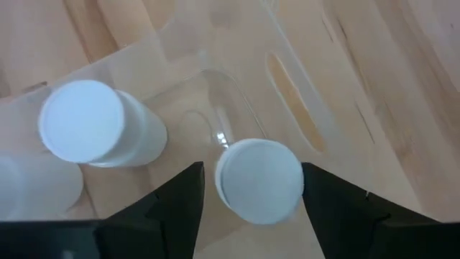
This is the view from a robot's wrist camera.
Side to side, the width of the upright bottle is about 0.037 m.
The camera sees the upright bottle at a depth of 0.096 m.
